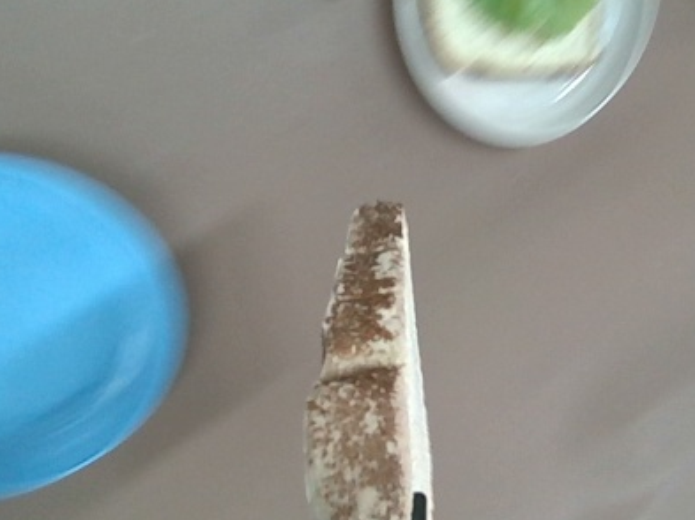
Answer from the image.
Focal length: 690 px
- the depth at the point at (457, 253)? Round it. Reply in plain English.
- The point at (457, 253) appears at a camera distance of 0.51 metres.
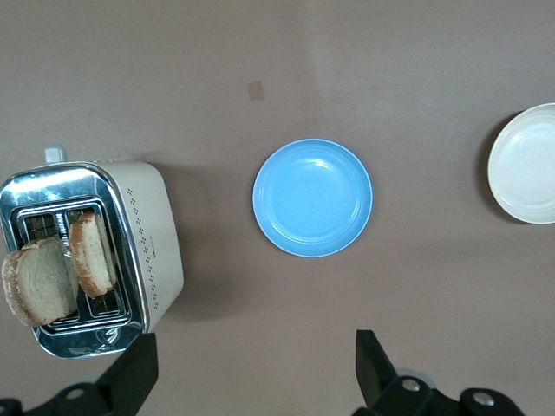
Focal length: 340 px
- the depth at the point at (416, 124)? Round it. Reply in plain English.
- The point at (416, 124) appears at a camera distance of 0.56 metres.
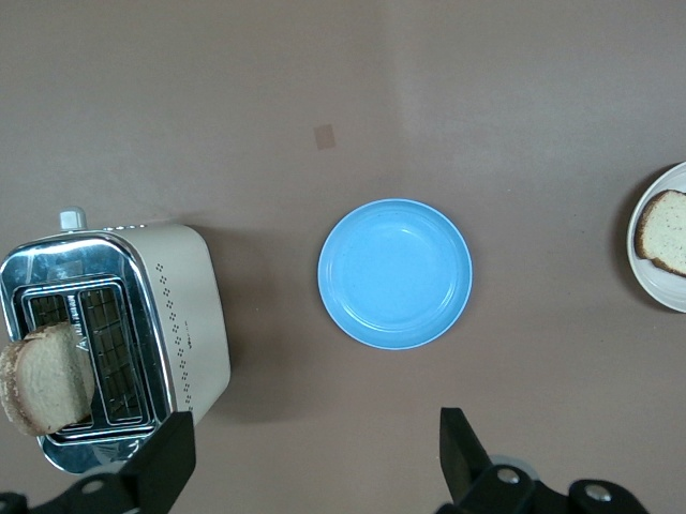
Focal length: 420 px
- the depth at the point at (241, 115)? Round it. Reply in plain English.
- The point at (241, 115) appears at a camera distance of 0.55 metres.
